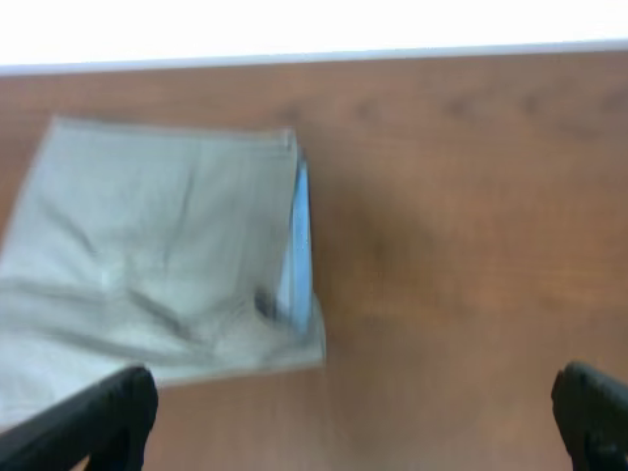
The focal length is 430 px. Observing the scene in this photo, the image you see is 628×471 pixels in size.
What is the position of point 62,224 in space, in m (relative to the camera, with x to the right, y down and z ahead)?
(-0.237, -0.010, 0.425)

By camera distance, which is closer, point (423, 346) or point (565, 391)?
point (565, 391)

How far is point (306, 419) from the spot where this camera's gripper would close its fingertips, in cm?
28.7

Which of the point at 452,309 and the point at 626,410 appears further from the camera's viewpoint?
the point at 452,309

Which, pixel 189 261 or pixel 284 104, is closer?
pixel 189 261

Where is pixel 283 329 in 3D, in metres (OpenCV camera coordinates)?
(-0.022, 0.071, 0.325)

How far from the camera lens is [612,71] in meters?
0.507

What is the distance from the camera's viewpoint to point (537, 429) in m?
0.336

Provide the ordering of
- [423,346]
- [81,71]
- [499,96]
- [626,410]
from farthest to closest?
[81,71]
[499,96]
[423,346]
[626,410]

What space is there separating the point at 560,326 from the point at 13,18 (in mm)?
669

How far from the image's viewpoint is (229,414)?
1.190 feet

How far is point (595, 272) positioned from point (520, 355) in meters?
0.120

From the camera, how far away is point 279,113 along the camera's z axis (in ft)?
1.663

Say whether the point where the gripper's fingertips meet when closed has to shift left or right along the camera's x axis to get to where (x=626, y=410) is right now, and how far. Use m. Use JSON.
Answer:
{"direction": "right", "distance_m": 0.045}

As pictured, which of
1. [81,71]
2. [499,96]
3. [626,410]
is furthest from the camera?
[81,71]

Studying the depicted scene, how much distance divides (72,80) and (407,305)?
1.597 feet

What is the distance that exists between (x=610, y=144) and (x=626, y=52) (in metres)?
0.167

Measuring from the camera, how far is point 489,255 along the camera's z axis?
1.339 ft

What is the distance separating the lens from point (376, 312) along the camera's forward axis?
1.286 feet

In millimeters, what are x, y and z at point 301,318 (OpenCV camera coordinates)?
(-10, 69, 356)

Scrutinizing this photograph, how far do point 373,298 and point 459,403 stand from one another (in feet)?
0.385

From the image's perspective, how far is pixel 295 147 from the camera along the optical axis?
1.418ft

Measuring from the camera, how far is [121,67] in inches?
21.89

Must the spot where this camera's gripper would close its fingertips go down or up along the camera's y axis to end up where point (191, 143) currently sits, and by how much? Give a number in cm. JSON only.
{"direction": "up", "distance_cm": 13.0}

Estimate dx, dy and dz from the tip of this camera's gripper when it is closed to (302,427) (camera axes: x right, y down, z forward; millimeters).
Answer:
(-17, 125, 258)

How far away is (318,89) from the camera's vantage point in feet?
1.704

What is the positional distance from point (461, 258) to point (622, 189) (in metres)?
0.206
